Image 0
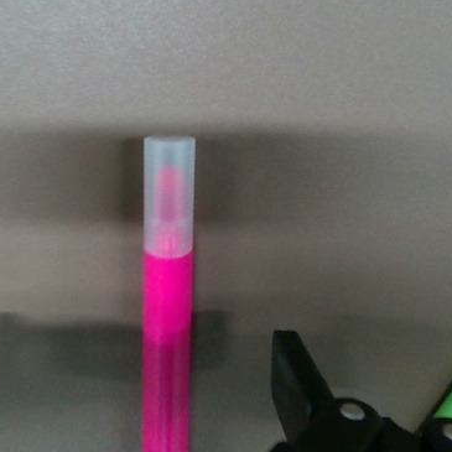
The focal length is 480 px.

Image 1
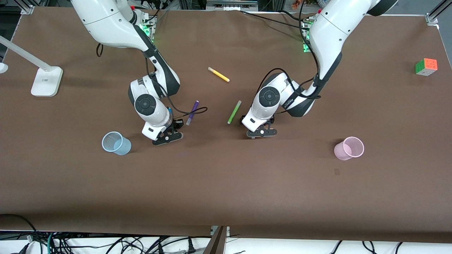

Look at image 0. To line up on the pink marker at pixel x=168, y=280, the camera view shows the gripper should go up.
